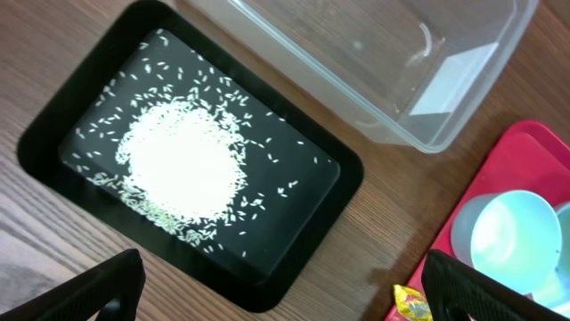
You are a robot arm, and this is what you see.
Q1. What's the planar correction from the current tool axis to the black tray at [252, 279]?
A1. 0.036 metres to the left and 0.180 metres down in the gripper frame.

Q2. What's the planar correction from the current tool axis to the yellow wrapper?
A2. 0.151 metres to the right and 0.231 metres down in the gripper frame.

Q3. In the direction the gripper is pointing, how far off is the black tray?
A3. I'd say 0.154 metres.

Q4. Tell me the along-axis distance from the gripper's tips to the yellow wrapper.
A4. Around 0.159 metres to go.

